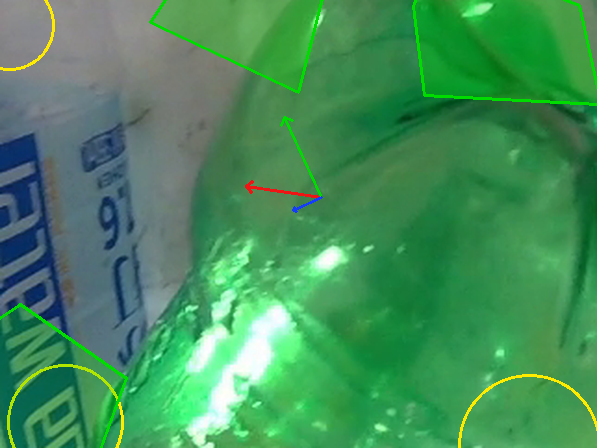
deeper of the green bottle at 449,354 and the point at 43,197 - The point at 43,197.
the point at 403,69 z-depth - 8.3 cm.
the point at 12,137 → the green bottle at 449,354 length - 6.8 cm.
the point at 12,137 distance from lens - 10.5 cm.
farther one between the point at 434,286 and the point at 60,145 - The point at 60,145.
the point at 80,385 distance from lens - 12.5 cm.
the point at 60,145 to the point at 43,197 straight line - 0.8 cm.
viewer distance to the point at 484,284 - 7.3 cm.
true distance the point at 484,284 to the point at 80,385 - 7.9 cm.
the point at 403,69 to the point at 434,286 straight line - 2.6 cm.
